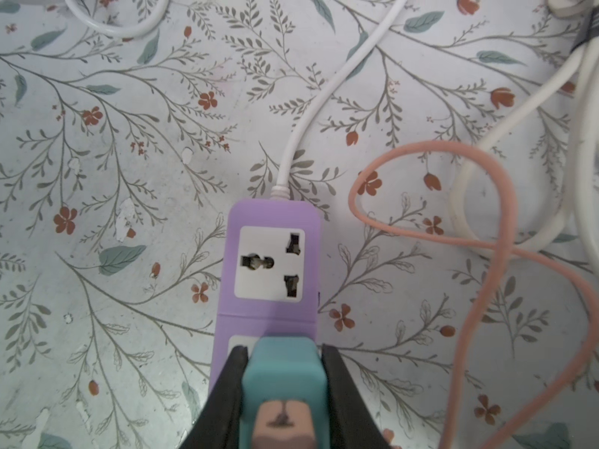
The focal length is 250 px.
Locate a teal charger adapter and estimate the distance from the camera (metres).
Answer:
[280,373], 0.078 metres

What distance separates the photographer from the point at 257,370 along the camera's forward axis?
79 mm

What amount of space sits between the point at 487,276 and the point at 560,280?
3.9 cm

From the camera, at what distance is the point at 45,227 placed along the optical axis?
0.165 m

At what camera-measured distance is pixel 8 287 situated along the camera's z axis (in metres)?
0.157

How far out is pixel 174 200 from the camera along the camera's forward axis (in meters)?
0.166

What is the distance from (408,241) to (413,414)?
8.7 centimetres

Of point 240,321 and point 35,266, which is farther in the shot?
point 35,266

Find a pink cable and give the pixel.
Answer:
[504,248]

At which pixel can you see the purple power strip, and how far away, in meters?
[270,268], 0.120 meters

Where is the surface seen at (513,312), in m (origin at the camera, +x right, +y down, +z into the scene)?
(0.119, 0.046, 0.149)

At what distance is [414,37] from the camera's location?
18.6 centimetres

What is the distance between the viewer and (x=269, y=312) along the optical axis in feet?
0.380

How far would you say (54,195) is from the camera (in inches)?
6.66

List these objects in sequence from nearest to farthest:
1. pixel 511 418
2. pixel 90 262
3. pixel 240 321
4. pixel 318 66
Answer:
pixel 240 321, pixel 511 418, pixel 90 262, pixel 318 66

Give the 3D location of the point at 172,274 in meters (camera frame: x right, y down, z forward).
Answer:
(-0.082, 0.030, 0.157)

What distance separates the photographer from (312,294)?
0.118m

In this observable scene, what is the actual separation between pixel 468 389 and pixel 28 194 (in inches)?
12.08
